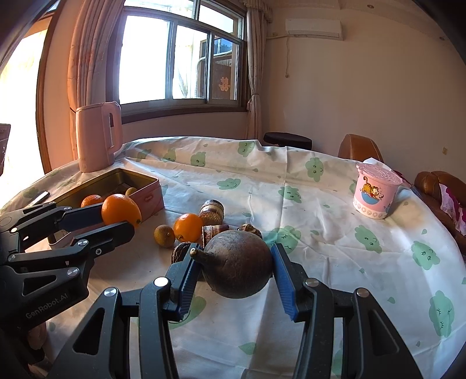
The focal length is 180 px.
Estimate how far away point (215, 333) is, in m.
0.115
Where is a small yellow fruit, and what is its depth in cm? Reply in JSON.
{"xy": [164, 234], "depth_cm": 19.2}
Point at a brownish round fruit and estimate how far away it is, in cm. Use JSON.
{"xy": [93, 199], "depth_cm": 22.0}
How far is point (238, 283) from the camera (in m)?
0.093
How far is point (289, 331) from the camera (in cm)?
11.6
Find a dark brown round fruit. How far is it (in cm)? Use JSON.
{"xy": [235, 259], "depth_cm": 9.5}
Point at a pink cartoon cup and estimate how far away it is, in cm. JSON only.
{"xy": [377, 184], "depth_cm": 23.8}
